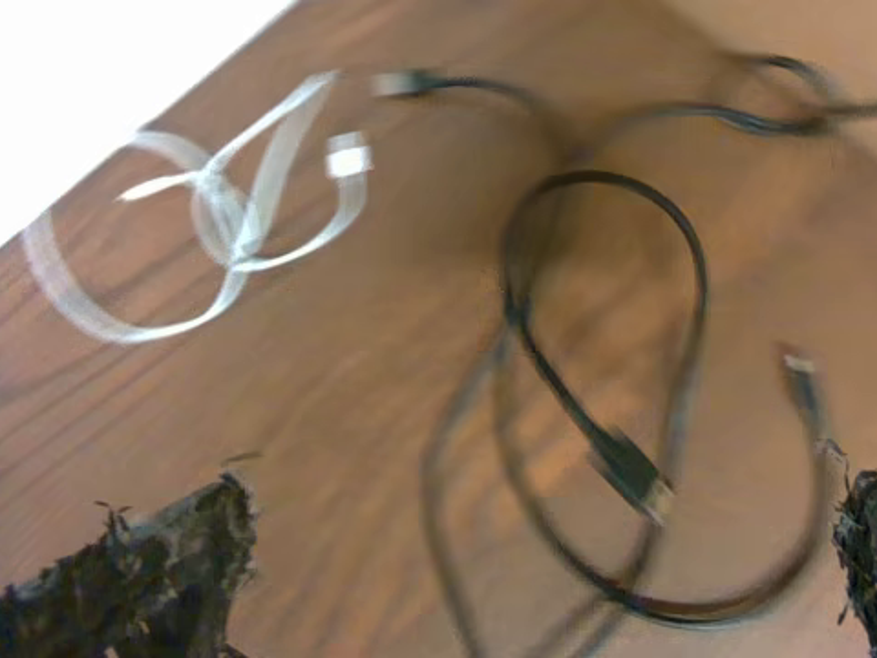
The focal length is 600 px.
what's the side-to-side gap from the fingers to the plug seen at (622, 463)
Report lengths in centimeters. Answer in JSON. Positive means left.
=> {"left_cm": -4.4}
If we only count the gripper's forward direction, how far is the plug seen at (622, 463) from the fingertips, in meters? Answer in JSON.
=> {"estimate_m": 0.163}
